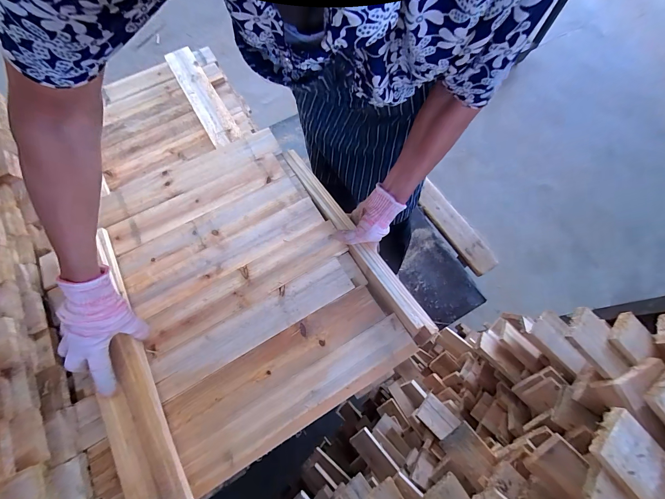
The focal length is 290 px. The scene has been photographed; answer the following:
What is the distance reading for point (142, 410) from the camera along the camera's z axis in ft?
1.42

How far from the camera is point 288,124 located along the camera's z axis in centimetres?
145.6

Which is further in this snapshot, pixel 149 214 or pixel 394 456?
pixel 394 456

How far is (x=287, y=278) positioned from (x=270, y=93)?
89.31 inches

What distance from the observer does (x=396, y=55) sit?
29.7cm

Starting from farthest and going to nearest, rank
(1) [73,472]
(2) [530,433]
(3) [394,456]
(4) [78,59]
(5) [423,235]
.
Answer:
(5) [423,235], (3) [394,456], (2) [530,433], (1) [73,472], (4) [78,59]

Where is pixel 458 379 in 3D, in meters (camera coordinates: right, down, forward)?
(0.425, 0.437, 0.986)

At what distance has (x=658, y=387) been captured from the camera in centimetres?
37.8

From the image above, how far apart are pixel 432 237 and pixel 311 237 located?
797mm

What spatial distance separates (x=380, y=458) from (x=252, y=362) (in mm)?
632

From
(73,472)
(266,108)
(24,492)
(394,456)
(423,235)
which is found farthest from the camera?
(266,108)

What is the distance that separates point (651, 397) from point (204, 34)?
2.88m

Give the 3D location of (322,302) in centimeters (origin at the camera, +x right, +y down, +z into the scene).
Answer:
(-1.8, 9.5, 52.0)

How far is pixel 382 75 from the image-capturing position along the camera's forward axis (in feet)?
0.98

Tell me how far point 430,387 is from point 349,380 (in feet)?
2.36

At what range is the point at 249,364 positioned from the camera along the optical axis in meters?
0.48

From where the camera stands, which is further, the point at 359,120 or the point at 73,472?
the point at 359,120

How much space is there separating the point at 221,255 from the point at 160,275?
0.12 m

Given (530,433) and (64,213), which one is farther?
(530,433)

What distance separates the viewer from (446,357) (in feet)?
3.47

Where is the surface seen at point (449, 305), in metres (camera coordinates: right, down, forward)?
(0.452, 0.215, 1.129)

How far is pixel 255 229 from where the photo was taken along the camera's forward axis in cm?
58.2

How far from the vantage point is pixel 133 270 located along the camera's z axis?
55.1 centimetres
